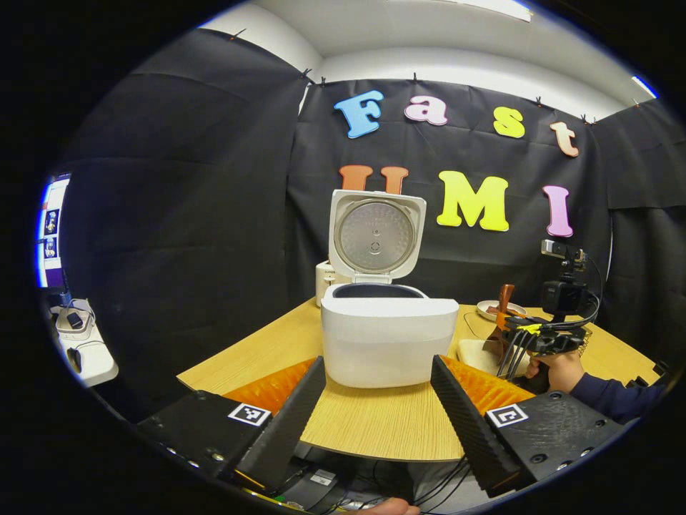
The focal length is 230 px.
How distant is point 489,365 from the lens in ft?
1.05

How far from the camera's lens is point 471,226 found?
871 mm

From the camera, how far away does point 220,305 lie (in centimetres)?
79.7

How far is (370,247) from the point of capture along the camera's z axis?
0.53 m

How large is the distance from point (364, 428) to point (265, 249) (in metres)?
0.86

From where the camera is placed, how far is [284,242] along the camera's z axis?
103.7cm

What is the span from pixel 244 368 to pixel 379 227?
456mm

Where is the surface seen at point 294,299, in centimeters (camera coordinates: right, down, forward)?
(-24.6, 22.8, 108.7)

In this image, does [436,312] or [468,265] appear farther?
[468,265]

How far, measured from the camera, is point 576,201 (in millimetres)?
649

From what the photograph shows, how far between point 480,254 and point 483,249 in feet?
0.10

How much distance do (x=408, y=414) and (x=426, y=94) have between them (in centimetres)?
140.2

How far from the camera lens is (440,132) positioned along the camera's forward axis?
0.86 m

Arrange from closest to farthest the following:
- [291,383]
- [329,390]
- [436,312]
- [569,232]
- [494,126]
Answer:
[291,383] < [436,312] < [329,390] < [569,232] < [494,126]

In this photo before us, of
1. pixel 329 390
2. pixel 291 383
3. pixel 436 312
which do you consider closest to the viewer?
pixel 291 383

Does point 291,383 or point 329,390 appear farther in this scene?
point 329,390

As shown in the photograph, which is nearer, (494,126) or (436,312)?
(436,312)

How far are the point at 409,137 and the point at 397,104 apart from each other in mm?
245

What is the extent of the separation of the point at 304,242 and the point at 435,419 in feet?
3.08

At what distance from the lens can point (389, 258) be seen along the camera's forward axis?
1.789ft

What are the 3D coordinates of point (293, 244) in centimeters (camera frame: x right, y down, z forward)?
(-23.4, -6.6, 104.8)

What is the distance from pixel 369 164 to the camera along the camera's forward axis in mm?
962

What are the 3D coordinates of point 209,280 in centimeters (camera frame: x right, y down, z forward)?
(-51.9, 9.4, 75.8)
